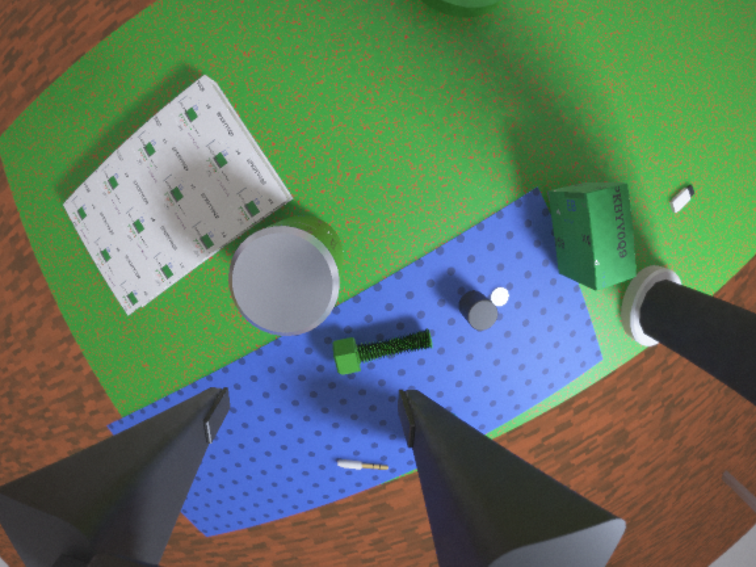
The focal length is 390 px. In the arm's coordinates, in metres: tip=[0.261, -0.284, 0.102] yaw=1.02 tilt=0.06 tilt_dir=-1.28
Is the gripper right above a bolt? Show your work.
Bolt: at (357, 355)
Where the gripper would land: (330, 310)
Error right in the image ≈ 0.018 m
Error up in the image ≈ -0.069 m
Image right, in the arm's axes = (cos(yaw), sin(yaw)) = (cos(1.02), sin(1.02)) = (0.523, 0.852)
Image up, in the arm's axes = (-sin(yaw), cos(yaw)) = (-0.852, 0.523)
Move = error right × image right + error up × image up = 0.018 × (0.523, 0.852) + (-0.069) × (-0.852, 0.523) = (0.068, -0.021) m
Target = tip + move = (0.261, -0.284) + (0.068, -0.021) = (0.329, -0.305) m
Distance to move = √(0.068² + (-0.021)²) = 0.071 m
Lined up (within 0.02 m)? 0.071 ≥ 0.02, so no
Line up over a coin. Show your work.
Coin: at (499, 295)
Where the gripper would land: (330, 310)
Error right in the image ≈ 0.154 m
Error up in the image ≈ -0.022 m (measured in the arm's xy plane; from this camera angle, the point appears above the landing spot)
Image right, in the arm's axes = (cos(yaw), sin(yaw)) = (cos(1.02), sin(1.02)) = (0.523, 0.852)
Image up, in the arm's axes = (-sin(yaw), cos(yaw)) = (-0.852, 0.523)
Move = error right × image right + error up × image up = 0.154 × (0.523, 0.852) + (-0.022) × (-0.852, 0.523) = (0.099, 0.120) m
Target = tip + move = (0.261, -0.284) + (0.099, 0.120) = (0.360, -0.164) m
Distance to move = √(0.099² + 0.120²) = 0.156 m
Lined up before moving (within 0.02 m)? 0.156 ≥ 0.02, so no
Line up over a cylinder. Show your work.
Cylinder: at (478, 310)
Where the gripper would land: (330, 310)
Error right in the image ≈ 0.123 m
Error up in the image ≈ -0.024 m
Image right, in the arm's axes = (cos(yaw), sin(yaw)) = (cos(1.02), sin(1.02)) = (0.523, 0.852)
Image up, in the arm's axes = (-sin(yaw), cos(yaw)) = (-0.852, 0.523)
Move = error right × image right + error up × image up = 0.123 × (0.523, 0.852) + (-0.024) × (-0.852, 0.523) = (0.085, 0.092) m
Target = tip + move = (0.261, -0.284) + (0.085, 0.092) = (0.346, -0.192) m
Distance to move = √(0.085² + 0.092²) = 0.125 m
Lined up before moving (within 0.02 m)? 0.125 ≥ 0.02, so no
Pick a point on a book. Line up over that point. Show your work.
Book: at (173, 194)
Where the gripper would land: (330, 310)
Error right in the image ≈ -0.144 m
Error up in the image ≈ 0.077 m
Image right, in the arm's axes = (cos(yaw), sin(yaw)) = (cos(1.02), sin(1.02)) = (0.523, 0.852)
Image up, in the arm's axes = (-sin(yaw), cos(yaw)) = (-0.852, 0.523)
Move = error right × image right + error up × image up = -0.144 × (0.523, 0.852) + 0.077 × (-0.852, 0.523) = (-0.141, -0.082) m
Target = tip + move = (0.261, -0.284) + (-0.141, -0.082) = (0.120, -0.366) m
Distance to move = √((-0.141)² + (-0.082)²) = 0.163 m
Lined up before moving (within 0.02 m)? 0.163 ≥ 0.02, so no
